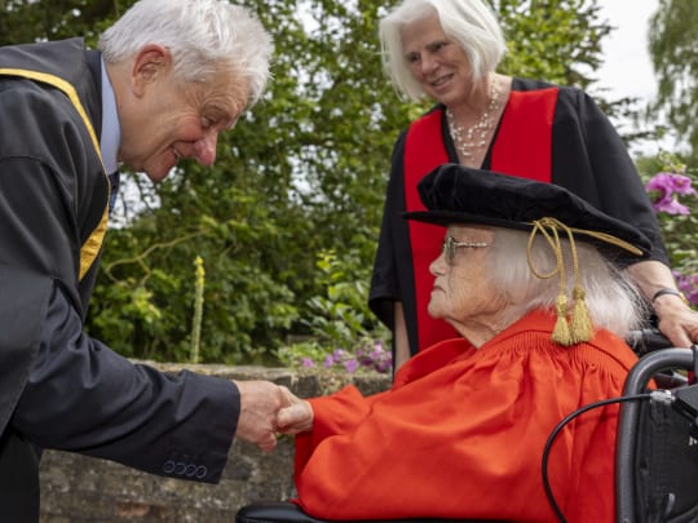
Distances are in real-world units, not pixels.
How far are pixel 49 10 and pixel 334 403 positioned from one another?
21.4ft

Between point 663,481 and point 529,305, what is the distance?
67 centimetres

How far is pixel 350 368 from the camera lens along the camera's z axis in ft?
14.2

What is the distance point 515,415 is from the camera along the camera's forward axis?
206 cm

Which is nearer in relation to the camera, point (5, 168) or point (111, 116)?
point (5, 168)

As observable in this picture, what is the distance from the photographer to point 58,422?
5.38ft

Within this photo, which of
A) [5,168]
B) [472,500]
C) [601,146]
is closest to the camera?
[5,168]

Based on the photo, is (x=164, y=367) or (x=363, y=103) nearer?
(x=164, y=367)

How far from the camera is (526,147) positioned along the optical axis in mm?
2891

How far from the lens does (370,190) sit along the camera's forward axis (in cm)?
815

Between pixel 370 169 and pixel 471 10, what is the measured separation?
511 cm

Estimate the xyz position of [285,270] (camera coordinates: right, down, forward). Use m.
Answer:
(-0.56, 0.08, 8.12)

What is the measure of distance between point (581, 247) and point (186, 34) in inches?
43.6

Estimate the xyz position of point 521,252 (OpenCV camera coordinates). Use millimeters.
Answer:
(435, -23, 2351)

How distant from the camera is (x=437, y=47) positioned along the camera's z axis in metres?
2.99

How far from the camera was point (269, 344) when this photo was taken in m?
7.98

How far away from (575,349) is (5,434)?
125 centimetres

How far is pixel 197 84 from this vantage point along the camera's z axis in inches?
79.6

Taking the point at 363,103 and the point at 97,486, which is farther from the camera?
the point at 363,103

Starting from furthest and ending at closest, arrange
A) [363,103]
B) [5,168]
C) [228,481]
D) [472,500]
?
1. [363,103]
2. [228,481]
3. [472,500]
4. [5,168]

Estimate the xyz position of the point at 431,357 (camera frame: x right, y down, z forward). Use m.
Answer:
(0.23, 0.27, 2.62)

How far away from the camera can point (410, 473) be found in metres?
2.02

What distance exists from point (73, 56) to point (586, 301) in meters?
1.34
